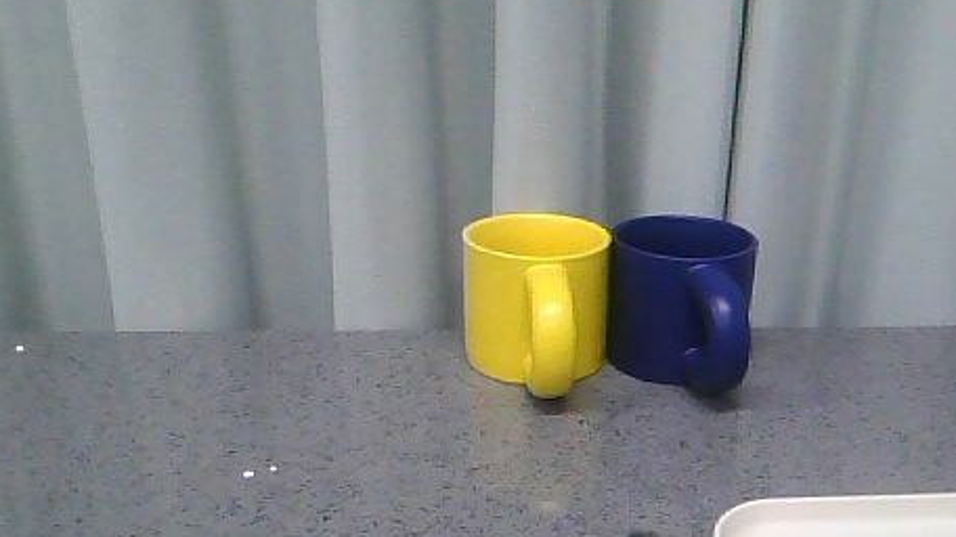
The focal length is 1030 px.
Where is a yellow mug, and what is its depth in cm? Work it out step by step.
Location: (537, 303)
Edge pixels: (466, 305), (604, 305)
Apparent span = 604 - 466 = 138 px
Actual span ~ 8.2 cm
Distance from the camera = focal length * actual span / apparent span = 1030 * 8.2 / 138 = 61.2 cm
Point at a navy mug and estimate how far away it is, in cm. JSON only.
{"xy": [682, 296], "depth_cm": 58.7}
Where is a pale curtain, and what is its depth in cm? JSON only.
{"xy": [328, 110], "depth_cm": 61.7}
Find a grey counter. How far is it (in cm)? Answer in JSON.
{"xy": [223, 508], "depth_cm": 48.1}
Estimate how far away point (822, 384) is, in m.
0.628
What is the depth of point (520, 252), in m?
0.642
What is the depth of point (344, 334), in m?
0.671
